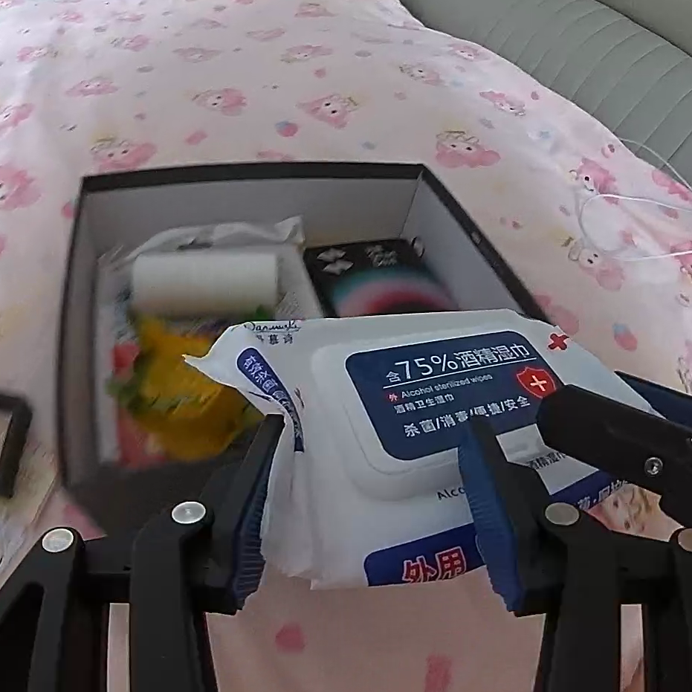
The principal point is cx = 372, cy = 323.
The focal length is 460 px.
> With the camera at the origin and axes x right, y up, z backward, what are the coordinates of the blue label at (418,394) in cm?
(1.4, -2.6, -13.7)
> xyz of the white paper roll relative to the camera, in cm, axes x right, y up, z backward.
(-13.4, 1.7, -28.9)
